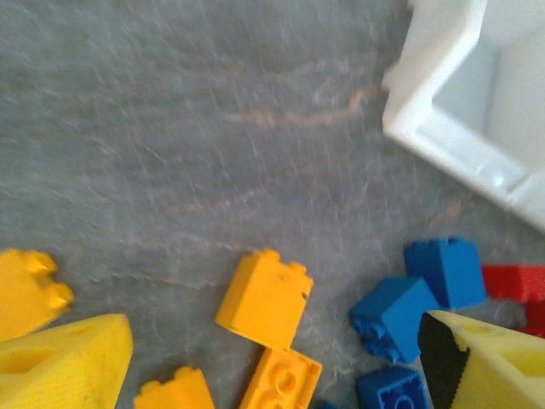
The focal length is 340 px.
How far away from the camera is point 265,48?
0.225 m

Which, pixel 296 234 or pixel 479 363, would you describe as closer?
pixel 479 363

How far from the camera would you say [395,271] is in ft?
0.750

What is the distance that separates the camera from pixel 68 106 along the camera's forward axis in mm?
174

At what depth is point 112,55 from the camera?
18.7cm

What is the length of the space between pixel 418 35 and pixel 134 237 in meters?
0.241

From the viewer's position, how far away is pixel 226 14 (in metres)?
0.220

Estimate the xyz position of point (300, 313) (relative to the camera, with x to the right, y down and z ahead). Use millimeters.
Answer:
(16, 54, 165)

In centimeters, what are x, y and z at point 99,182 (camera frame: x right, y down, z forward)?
(-8.8, -1.2, 17.2)

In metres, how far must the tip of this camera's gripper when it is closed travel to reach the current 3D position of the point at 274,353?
0.093

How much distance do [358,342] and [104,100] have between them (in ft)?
0.675

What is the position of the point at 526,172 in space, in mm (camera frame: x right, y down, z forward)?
(178, -23, 228)

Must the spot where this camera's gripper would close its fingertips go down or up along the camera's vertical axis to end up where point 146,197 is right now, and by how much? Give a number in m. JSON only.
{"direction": "up", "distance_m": 0.039}

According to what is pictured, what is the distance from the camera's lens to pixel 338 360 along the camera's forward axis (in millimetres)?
201

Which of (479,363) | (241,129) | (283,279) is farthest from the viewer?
(241,129)

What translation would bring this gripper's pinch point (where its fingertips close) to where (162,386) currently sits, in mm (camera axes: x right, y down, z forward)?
(-50, 49, 60)

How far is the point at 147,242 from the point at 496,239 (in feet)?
0.874

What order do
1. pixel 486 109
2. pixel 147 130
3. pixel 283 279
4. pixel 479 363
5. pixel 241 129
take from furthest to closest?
pixel 486 109 > pixel 241 129 > pixel 147 130 > pixel 283 279 > pixel 479 363

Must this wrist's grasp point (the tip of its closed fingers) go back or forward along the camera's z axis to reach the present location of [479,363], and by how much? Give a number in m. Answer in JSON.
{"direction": "back", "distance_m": 0.027}

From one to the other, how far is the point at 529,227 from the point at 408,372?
7.44 inches

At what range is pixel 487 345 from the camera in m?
0.069

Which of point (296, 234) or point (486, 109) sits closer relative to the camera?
point (296, 234)

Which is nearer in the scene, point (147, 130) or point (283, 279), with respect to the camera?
point (283, 279)

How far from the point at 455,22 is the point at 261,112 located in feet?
0.414

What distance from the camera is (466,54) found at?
0.611 feet

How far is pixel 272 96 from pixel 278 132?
2.5 centimetres

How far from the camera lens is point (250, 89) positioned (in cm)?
21.5
